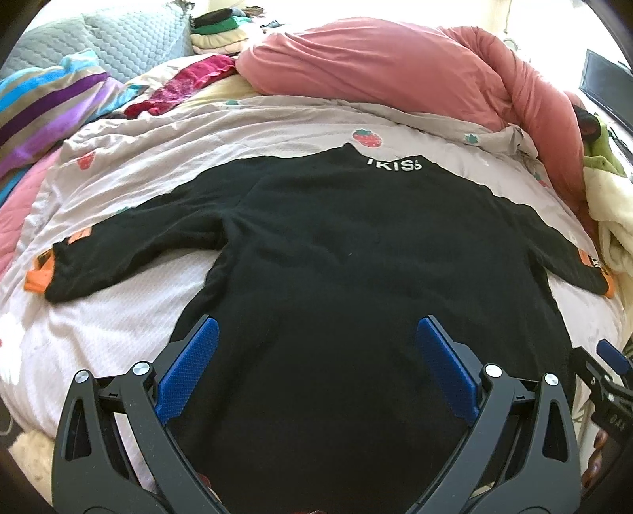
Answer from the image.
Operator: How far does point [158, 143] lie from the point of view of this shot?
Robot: From where the picture was taken, point [158, 143] is about 0.366 meters away.
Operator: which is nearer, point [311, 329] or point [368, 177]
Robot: Out of point [311, 329] and point [368, 177], closest to the camera is point [311, 329].
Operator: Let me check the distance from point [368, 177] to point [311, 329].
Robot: Measured in 3D, the distance from point [368, 177] to point [311, 329] is 0.232 meters.
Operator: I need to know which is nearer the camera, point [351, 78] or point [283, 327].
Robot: Of the two, point [351, 78] and point [283, 327], the one nearest the camera is point [283, 327].
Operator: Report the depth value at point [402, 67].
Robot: Relative to the camera, point [402, 67] sits at a depth of 0.396 meters.
